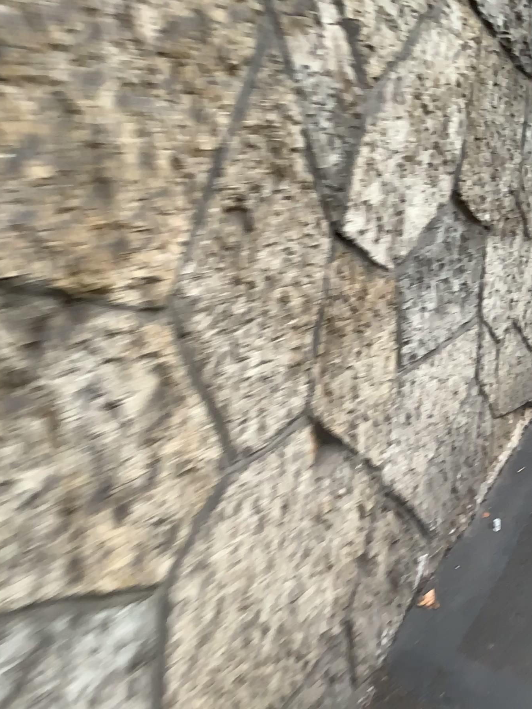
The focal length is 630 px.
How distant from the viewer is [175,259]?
745 mm

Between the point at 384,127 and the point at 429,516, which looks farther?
the point at 429,516

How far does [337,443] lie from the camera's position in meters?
1.17

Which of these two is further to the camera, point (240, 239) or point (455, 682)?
point (455, 682)

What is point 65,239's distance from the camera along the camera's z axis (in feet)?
2.03

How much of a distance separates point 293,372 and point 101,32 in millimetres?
558

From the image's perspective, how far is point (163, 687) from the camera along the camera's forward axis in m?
0.86

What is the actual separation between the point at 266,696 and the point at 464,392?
37.2 inches

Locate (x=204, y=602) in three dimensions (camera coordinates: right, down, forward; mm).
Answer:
(-89, 360, 912)

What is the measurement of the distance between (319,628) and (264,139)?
912 mm

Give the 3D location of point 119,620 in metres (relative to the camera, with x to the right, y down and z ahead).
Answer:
(-0.18, 0.33, 0.78)

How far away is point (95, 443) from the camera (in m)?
0.71

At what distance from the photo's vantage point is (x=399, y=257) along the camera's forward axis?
1249 mm

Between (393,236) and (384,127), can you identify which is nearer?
(384,127)

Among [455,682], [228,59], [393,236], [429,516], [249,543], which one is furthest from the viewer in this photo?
[429,516]

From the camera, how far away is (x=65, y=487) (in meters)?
0.69

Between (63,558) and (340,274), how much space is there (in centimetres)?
63

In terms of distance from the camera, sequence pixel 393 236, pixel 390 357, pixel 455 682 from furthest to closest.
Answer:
1. pixel 455 682
2. pixel 390 357
3. pixel 393 236

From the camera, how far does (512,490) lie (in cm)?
199

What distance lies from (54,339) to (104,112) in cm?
24

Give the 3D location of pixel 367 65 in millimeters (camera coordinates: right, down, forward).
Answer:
(166, -475, 1023)

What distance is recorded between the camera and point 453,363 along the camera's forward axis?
1.59 meters

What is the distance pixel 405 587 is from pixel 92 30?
144 cm
